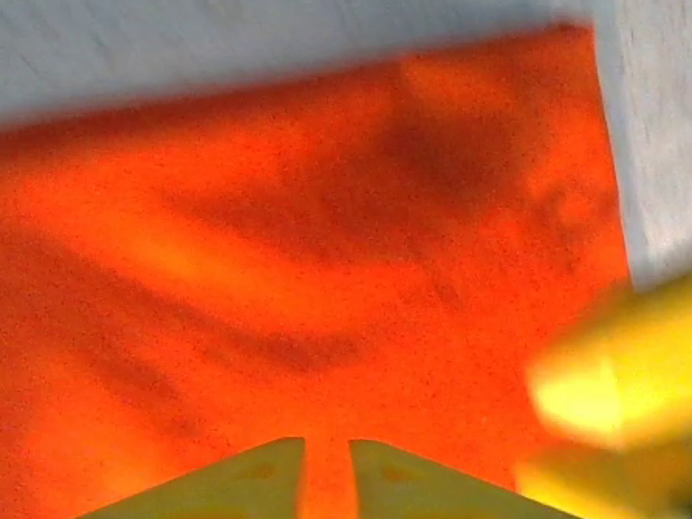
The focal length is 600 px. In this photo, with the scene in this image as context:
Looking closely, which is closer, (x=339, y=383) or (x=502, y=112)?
(x=339, y=383)

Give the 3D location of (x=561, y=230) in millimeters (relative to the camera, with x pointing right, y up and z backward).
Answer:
(87, 12, -248)

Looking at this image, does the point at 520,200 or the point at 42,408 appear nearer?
the point at 42,408

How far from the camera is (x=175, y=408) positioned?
0.594 ft

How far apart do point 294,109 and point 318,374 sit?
8.9cm

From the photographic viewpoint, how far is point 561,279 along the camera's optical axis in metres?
0.248

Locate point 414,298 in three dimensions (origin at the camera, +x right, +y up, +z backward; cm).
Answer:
(2.4, -1.4, -21.9)

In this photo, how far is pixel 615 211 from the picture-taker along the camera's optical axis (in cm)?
26.3

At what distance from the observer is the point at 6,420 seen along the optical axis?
0.534 feet

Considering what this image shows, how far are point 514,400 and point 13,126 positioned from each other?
201 millimetres

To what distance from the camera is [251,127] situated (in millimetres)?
189

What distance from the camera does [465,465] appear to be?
0.235 meters

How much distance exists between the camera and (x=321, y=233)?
0.666 ft

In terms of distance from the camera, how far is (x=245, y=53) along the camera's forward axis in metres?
0.201

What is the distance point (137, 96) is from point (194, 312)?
70mm

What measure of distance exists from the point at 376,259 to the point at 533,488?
0.348ft

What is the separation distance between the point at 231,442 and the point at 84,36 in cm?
13.3

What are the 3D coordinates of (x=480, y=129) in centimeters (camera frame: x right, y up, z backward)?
(5.1, 5.0, -23.2)

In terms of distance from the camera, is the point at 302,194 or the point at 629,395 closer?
the point at 629,395

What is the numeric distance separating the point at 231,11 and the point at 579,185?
15.4 centimetres

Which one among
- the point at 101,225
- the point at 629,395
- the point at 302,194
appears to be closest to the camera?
the point at 629,395

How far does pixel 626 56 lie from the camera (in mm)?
290

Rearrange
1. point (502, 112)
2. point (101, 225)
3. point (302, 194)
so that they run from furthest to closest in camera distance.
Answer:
point (502, 112) → point (302, 194) → point (101, 225)
